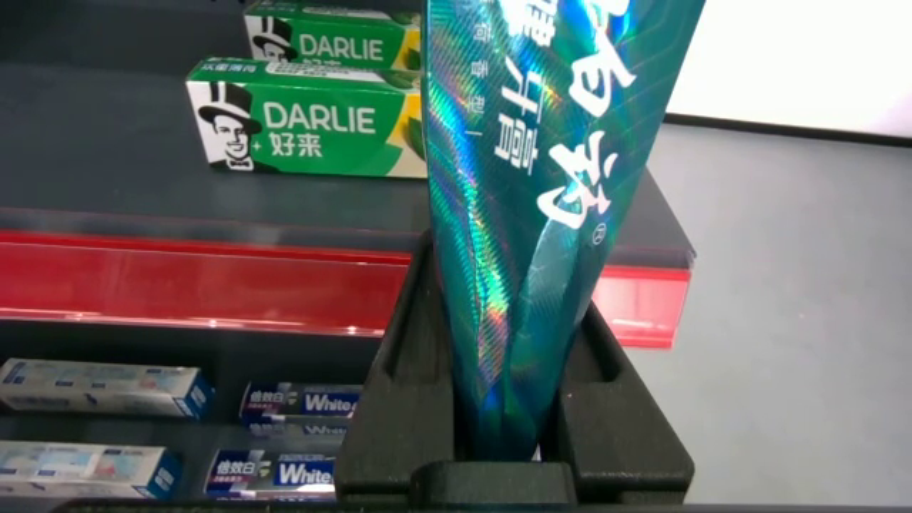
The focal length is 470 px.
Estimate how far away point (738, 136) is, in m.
2.083
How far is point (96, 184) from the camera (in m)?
0.220
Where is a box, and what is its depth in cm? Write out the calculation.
Position in the image: (46, 385)
Edge pixels: (105, 412), (107, 364)
Apparent span = √((107 − 105)² + (412 − 364)²) = 48 px
True span ≈ 5.9 cm
Distance = focal length × true span / apparent span = 470 × 5.9 / 48 = 57.8 cm
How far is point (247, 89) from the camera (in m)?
0.210
